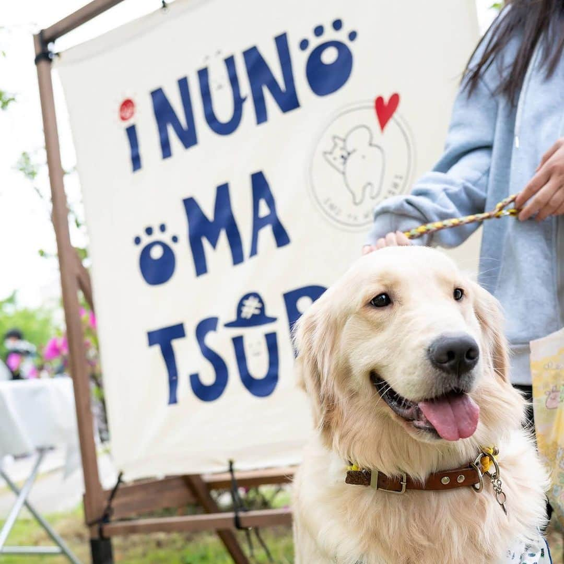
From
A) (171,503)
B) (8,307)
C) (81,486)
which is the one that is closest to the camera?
(171,503)

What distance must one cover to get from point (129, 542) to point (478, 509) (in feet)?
12.4

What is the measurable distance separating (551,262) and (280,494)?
148 inches

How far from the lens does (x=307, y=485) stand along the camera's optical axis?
1.60 m

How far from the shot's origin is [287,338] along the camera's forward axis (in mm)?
2637

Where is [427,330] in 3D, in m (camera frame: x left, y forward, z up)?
(-0.30, 1.29, -0.10)

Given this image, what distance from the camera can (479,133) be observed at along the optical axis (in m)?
1.82

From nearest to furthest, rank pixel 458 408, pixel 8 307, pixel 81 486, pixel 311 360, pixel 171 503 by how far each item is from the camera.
pixel 458 408 < pixel 311 360 < pixel 171 503 < pixel 81 486 < pixel 8 307

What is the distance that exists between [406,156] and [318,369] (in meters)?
1.12

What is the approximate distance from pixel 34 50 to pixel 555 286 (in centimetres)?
270

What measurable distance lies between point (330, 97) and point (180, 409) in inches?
59.1

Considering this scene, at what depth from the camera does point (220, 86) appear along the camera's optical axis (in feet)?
9.19

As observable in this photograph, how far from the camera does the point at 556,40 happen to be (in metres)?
1.65

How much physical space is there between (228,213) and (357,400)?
143cm

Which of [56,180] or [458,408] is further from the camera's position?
[56,180]

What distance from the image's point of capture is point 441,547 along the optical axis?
137cm

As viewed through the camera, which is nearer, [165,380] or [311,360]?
[311,360]

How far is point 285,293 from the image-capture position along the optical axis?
2639mm

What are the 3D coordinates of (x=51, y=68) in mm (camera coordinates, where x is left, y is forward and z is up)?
(1145, 3131, 1062)

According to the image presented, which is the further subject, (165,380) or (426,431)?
(165,380)

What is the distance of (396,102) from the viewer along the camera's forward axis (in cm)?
241

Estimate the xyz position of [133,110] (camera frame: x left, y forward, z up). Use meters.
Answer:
(0.71, 3.02, 0.82)

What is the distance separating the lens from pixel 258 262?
2.70 meters
